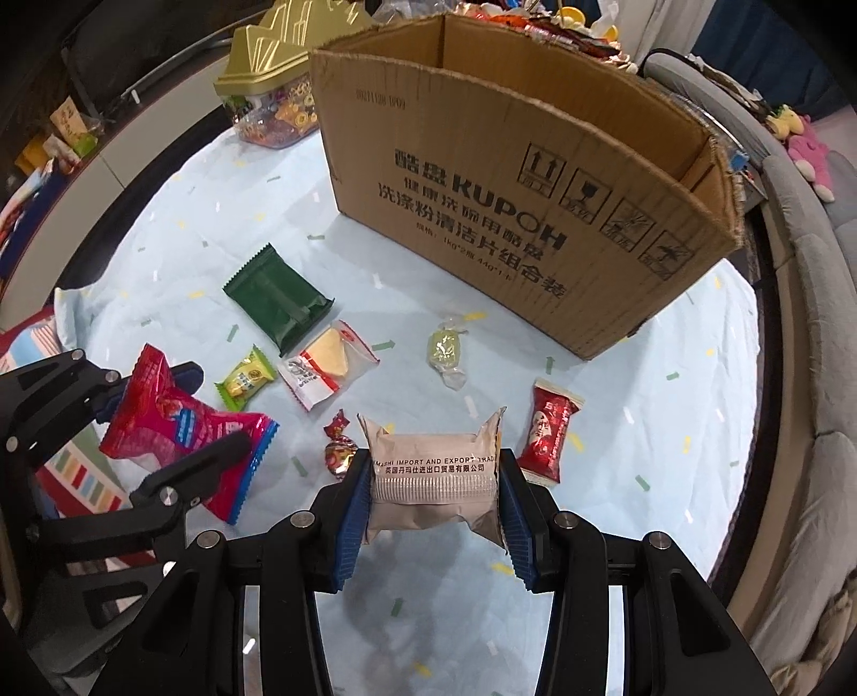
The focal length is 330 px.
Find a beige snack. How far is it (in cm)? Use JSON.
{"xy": [429, 479], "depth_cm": 10.0}
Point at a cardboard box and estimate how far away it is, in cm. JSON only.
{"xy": [525, 165], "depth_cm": 11.8}
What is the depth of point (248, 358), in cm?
20.2
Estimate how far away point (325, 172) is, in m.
0.268
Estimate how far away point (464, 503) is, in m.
0.097
